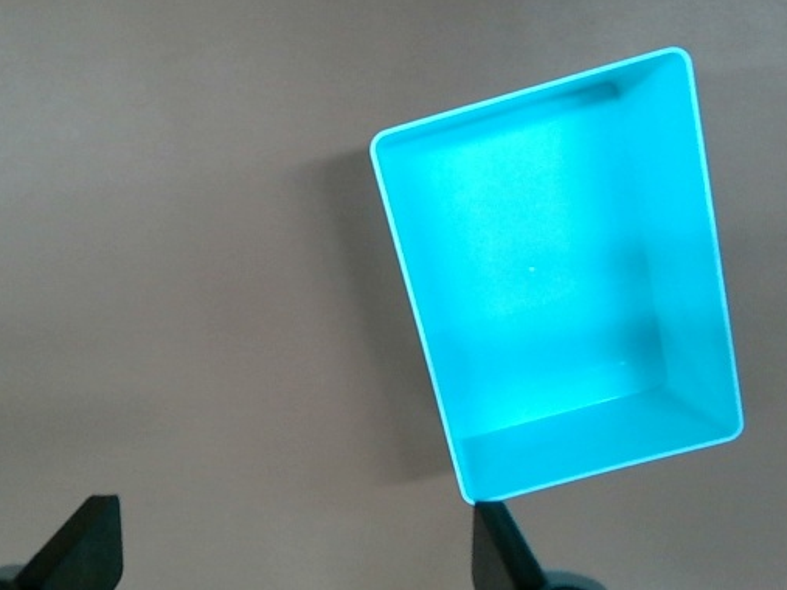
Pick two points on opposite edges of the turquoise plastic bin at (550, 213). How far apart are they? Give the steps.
True size ≈ 25.5 cm
Edges: (415, 317), (715, 240)
Size in pixels = √((715 − 415)² + (317 − 240)²) = 310 px
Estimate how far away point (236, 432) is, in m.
0.602
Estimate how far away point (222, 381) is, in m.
0.590
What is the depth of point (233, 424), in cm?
60.0
